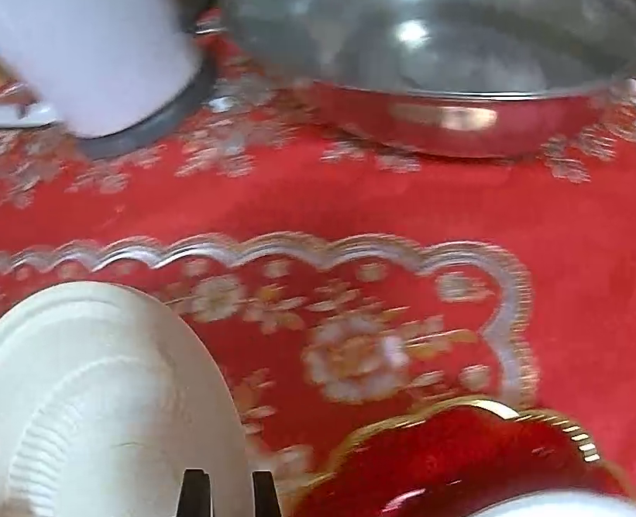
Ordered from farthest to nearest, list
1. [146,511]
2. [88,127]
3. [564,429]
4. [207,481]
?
[88,127], [564,429], [146,511], [207,481]

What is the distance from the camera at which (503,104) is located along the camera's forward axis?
0.606 ft

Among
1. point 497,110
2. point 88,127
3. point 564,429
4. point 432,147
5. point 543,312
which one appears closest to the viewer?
point 564,429

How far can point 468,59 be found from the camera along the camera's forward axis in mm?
313

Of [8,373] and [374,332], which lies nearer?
[8,373]

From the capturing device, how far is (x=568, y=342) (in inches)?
7.99

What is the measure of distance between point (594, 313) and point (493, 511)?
0.380 ft

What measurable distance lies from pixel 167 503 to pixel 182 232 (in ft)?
0.607

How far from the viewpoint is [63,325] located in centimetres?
14.3

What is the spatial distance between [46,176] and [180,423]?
1.058 ft

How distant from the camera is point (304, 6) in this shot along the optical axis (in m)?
0.305

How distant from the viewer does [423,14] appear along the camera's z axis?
319mm

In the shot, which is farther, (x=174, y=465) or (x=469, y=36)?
(x=469, y=36)

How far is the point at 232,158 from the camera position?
30.9cm

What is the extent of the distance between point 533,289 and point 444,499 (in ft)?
0.369

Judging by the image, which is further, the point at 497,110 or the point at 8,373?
the point at 497,110

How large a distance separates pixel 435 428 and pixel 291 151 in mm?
193

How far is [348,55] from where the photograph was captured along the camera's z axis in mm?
320

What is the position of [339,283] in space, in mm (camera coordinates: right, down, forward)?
(11, 12, 244)

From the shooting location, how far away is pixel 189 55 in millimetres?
334

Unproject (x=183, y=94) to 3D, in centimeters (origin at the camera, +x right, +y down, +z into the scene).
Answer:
(-9.5, -12.9, 34.1)

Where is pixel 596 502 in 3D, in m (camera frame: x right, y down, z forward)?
(0.100, 0.073, 0.127)

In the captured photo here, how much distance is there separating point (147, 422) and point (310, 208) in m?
0.162
